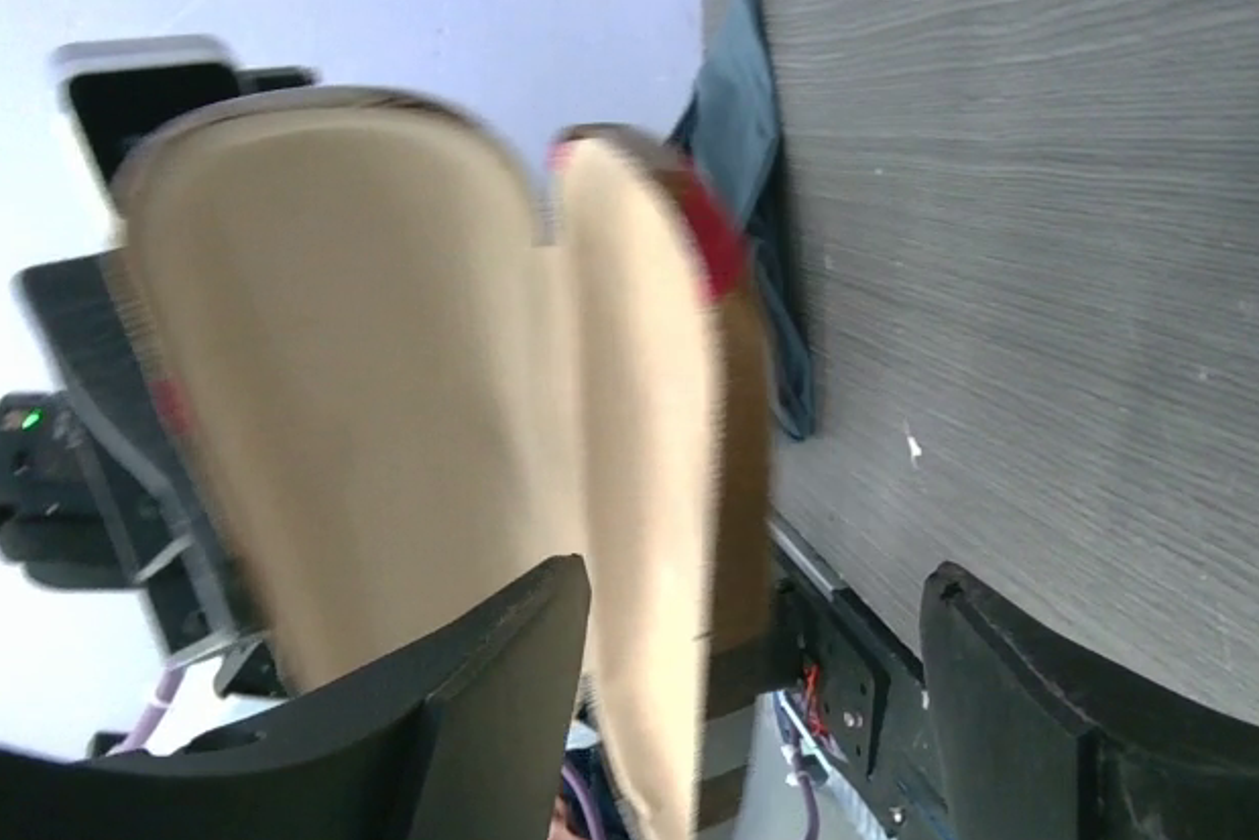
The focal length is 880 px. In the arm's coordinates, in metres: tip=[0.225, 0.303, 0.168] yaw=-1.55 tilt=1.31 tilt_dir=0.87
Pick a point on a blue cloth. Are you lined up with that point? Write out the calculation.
Blue cloth: at (729, 127)
Where the gripper would land, going straight down: (746, 581)
Gap right in the image ≈ -0.388 m
Gap up in the image ≈ 0.152 m
Image right, in the arm's axes = (cos(yaw), sin(yaw)) = (cos(-1.55), sin(-1.55)) = (0.021, -1.000)
Image up, in the arm's axes = (-sin(yaw), cos(yaw)) = (1.000, 0.021)
Move = gap right * image right + gap up * image up = -0.388 * (0.021, -1.000) + 0.152 * (1.000, 0.021) = (0.144, 0.391) m
Goal = tip + move = (0.225, 0.303) + (0.144, 0.391) = (0.369, 0.694) m
Length of the move = sqrt(0.144^2 + 0.391^2) = 0.417 m
Lined up (within 0.02 m)? 0.417 >= 0.02, so no
